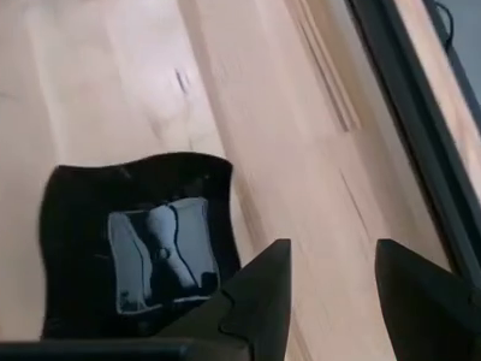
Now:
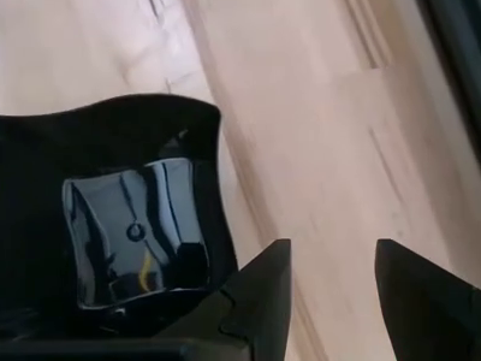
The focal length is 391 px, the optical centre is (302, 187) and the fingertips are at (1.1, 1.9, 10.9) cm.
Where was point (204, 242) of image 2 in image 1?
[215, 262]
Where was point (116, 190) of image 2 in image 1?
[150, 221]
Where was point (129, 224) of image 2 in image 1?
[158, 247]
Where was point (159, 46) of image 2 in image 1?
[185, 113]
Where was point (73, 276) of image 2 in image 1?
[114, 287]
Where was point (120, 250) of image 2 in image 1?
[150, 268]
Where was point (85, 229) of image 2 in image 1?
[125, 250]
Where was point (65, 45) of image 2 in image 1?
[114, 111]
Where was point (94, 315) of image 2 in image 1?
[129, 319]
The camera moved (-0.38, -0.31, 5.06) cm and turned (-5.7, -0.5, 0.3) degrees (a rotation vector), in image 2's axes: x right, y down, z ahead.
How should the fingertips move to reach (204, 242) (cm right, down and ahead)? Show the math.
Match in image 1: (215, 262)
Lens distortion: small
Without the rotation = (215, 262) rotated by (5.7, 0.5, -0.3) degrees = (220, 223)
Disparity in y = 223 - 242 = -19 px
Pixels from centre = 223 - 187 = 36 px
Depth = (focal length · move down - pixels from centre · move ahead) / disparity = (391 · (-0.31) - 36 · 5.06) / (-19) = (-121.21 - 182.16) / (-19) = -303.37 / (-19) = 16.0 cm
Right of the camera = (x - centre x) · depth / focal length = (204 - 302) · 16.0 / 391 = -4.0 cm
Down from the camera = (y - centre y) · depth / focal length = (242 - 187) · 16.0 / 391 = 2.3 cm
From the fingertips = (right, down, depth) - fingertips = (-4.0, 2.3, 16.0) - (1.1, 1.9, 10.9) = (-5.1, 0.4, 5.1) cm
If I closed now, would that point be between the fingertips? no
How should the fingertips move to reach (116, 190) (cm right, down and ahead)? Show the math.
Match in image 1: (150, 221)
Lens distortion: small
Without the rotation = (150, 221) rotated by (5.7, 0.5, -0.3) degrees = (155, 183)
Disparity in x = 155 - 116 = 39 px
Pixels from centre = 155 - 302 = -147 px
Depth = (focal length · move right - pixels from centre · move ahead) / disparity = (391 · (-0.38) - (-147) · 5.06) / 39 = (-148.58 - (-743.82)) / 39 = 595.24 / 39 = 15.3 cm
Right of the camera = (x - centre x) · depth / focal length = (116 - 302) · 15.3 / 391 = -7.3 cm
Down from the camera = (y - centre y) · depth / focal length = (190 - 187) · 15.3 / 391 = 0.1 cm
From the fingertips = (right, down, depth) - fingertips = (-7.3, 0.1, 15.3) - (1.1, 1.9, 10.9) = (-8.4, -1.8, 4.4) cm
If I closed now, would that point be between the fingertips? no
